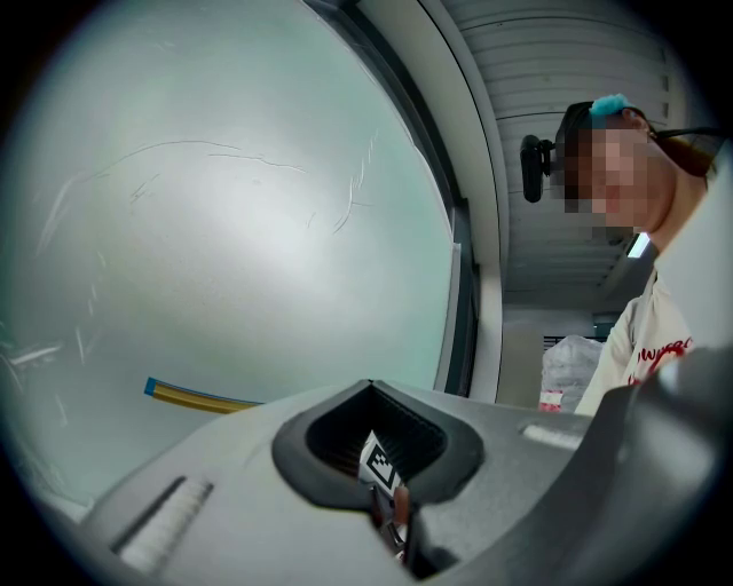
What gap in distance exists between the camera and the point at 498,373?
1.301 metres

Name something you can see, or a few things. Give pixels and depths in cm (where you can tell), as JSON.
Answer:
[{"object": "pane", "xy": [228, 216], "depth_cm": 15.6}, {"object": "blade", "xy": [189, 396]}]

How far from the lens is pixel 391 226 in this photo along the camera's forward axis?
437 mm

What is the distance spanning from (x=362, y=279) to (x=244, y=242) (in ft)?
0.720

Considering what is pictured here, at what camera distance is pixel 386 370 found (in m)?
0.417

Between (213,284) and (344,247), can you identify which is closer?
(213,284)

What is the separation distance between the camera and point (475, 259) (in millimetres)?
1835

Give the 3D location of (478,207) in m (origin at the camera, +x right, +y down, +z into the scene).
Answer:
(0.973, -0.776, 1.284)

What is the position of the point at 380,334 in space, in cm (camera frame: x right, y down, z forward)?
(2.9, 9.4, 39.7)

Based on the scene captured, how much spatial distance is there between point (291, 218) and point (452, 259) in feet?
3.494

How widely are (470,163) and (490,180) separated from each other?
0.222 meters

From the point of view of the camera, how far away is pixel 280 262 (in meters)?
0.211

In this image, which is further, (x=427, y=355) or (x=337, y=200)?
(x=427, y=355)

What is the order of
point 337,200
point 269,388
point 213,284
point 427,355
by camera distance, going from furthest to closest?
point 427,355, point 337,200, point 269,388, point 213,284

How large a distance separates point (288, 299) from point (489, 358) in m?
1.850

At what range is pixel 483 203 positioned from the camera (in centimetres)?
122.3

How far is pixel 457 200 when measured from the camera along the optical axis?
126.9 centimetres

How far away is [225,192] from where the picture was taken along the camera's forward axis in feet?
0.488
